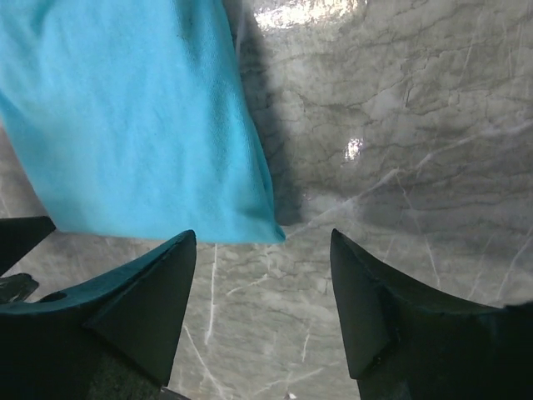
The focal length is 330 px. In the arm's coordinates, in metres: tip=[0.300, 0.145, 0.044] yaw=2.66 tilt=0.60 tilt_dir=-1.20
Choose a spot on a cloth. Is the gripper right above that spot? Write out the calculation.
Cloth: pixel (132, 132)
Going straight down, the gripper lands at: (278, 220)
Offset right in the image ≈ -0.097 m
Offset up in the image ≈ 0.030 m
Image right, in the arm's axes = (cos(yaw), sin(yaw)) = (cos(2.66), sin(2.66)) = (-0.886, 0.463)
Image up, in the arm's axes = (-sin(yaw), cos(yaw)) = (-0.463, -0.886)
Move = offset right × image right + offset up × image up = -0.097 × (-0.886, 0.463) + 0.030 × (-0.463, -0.886) = (0.072, -0.071) m
New position = tip + move = (0.300, 0.145) + (0.072, -0.071) = (0.372, 0.074) m
Distance to move = √(0.072² + (-0.071)²) = 0.101 m
Lined up (within 0.02 m)? 0.101 ≥ 0.02, so no
